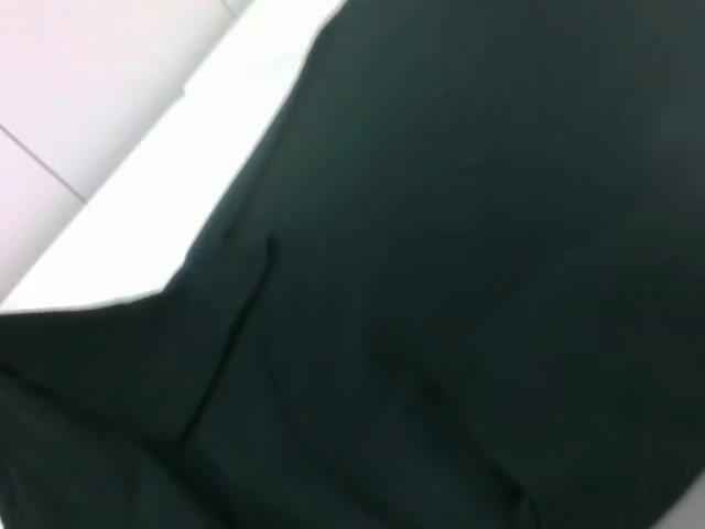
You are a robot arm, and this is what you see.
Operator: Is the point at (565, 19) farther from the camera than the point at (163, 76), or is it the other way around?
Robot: The point at (163, 76)
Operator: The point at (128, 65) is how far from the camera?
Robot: 38.2 inches
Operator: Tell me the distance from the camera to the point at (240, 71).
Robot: 34.9 inches
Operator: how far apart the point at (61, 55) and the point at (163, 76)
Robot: 5.8 inches
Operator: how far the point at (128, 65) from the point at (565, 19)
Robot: 27.3 inches
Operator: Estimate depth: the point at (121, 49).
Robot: 37.8 inches
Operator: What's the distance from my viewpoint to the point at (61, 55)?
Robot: 35.6 inches
